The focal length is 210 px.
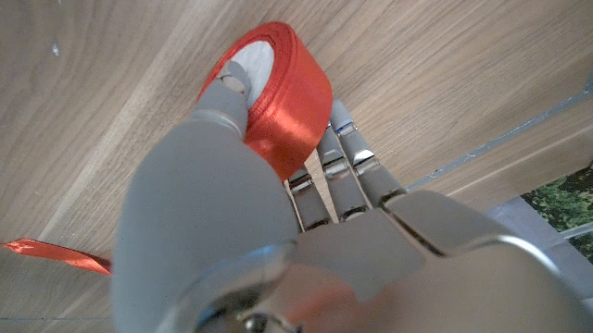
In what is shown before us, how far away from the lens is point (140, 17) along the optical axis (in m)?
0.133

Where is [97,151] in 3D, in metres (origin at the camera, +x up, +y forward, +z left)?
(0.018, 0.196, 0.185)

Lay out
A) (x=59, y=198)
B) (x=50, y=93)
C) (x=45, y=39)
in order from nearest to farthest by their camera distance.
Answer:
(x=45, y=39), (x=50, y=93), (x=59, y=198)

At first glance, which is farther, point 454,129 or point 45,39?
point 454,129

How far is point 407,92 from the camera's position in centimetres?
21.0

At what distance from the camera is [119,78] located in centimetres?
15.5

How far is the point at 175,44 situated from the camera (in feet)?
0.481

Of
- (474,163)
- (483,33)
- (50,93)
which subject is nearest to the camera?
(50,93)

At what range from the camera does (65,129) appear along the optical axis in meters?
0.176

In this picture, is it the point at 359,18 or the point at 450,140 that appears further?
the point at 450,140

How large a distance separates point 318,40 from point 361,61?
44mm

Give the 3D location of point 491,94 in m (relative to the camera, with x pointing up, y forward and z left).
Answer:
(0.079, 0.229, -0.222)

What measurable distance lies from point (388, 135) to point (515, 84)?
13.8cm

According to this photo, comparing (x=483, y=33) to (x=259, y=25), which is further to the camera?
(x=483, y=33)

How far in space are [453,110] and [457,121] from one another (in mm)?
23

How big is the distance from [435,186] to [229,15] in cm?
37.7

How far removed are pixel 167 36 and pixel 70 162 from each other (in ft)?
0.524

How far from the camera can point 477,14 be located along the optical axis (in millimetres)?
167

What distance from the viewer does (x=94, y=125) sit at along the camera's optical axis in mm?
177

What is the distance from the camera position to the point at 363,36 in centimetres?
16.4

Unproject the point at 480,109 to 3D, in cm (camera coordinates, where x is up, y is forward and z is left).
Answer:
(6.8, 24.3, -22.2)

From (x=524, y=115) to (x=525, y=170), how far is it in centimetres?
17.4

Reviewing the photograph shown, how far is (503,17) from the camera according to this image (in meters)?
0.172
